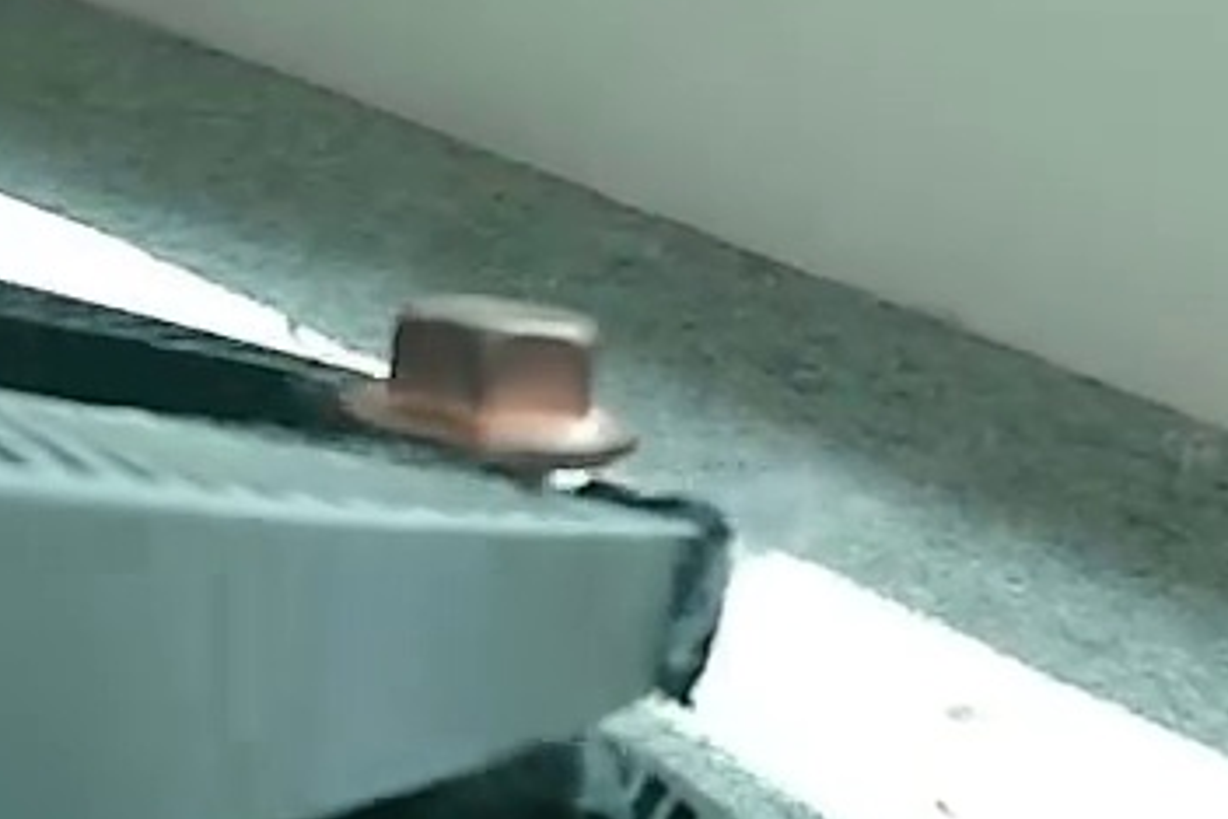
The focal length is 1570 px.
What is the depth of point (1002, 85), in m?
0.46
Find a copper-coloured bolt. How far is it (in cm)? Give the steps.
Position in the image: (491, 383)
Edges: (485, 459), (511, 303)
Apparent span = √((511 − 485)² + (459 − 303)²) = 158 px
Actual span ≈ 1.2 cm
Depth = focal length × actual span / apparent span = 1570 × 1.2 / 158 = 11.9 cm
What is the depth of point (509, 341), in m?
0.12
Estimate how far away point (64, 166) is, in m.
0.52
